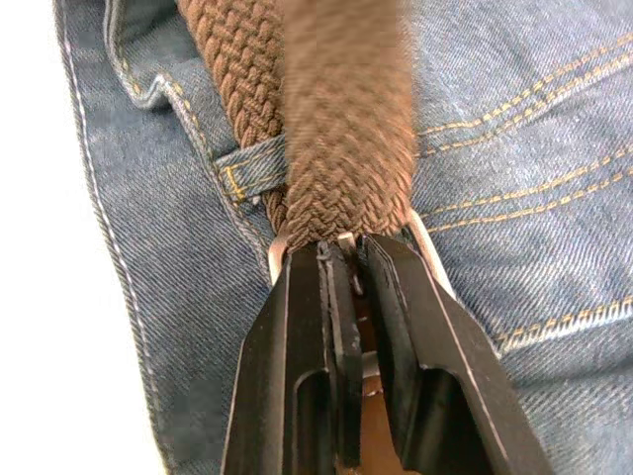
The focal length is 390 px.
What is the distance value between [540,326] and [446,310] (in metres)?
0.05

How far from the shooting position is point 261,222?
11.0 cm

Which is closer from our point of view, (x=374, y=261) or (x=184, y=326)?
(x=374, y=261)

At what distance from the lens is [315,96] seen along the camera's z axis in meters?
0.08

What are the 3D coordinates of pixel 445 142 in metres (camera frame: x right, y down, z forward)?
(0.040, -0.028, 0.120)

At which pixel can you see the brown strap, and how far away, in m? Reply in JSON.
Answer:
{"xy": [336, 149], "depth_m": 0.083}

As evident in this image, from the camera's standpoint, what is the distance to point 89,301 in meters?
0.11

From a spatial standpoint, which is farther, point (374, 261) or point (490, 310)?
point (490, 310)

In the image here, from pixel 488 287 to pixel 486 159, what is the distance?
0.04 meters

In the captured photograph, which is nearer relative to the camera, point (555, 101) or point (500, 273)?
point (500, 273)

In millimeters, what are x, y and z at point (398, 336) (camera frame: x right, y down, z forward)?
(13, 17, 63)

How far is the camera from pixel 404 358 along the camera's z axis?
0.199ft

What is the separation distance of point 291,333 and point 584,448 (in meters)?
0.08

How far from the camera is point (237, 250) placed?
0.361ft

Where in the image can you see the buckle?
[432, 262]

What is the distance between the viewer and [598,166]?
4.66 inches

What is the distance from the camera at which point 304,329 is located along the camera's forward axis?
6.3 cm

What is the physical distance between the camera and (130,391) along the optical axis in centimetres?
10.3

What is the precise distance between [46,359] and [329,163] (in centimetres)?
9.6
